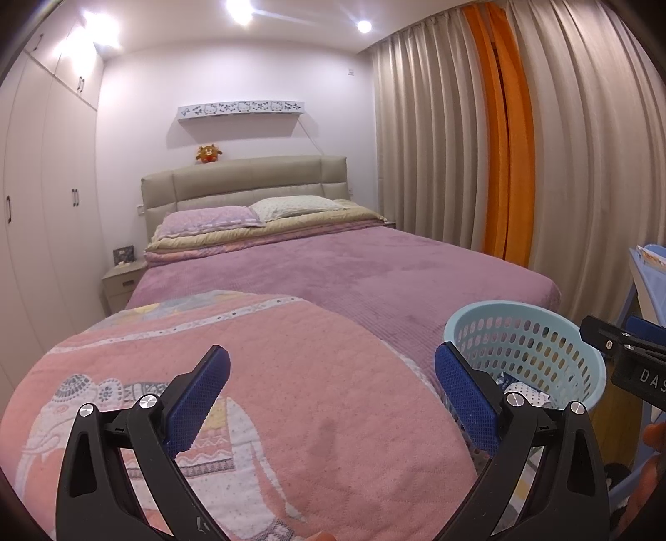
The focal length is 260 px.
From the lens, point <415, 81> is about 1.8 m away.
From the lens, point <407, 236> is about 1.6 m away.
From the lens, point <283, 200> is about 1.8 m away.
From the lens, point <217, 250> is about 1.4 m away.
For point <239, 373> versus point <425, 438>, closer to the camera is point <425, 438>.
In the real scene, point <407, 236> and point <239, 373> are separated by 1.5 m, point to point.
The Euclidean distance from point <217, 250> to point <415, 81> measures 2.2 m.
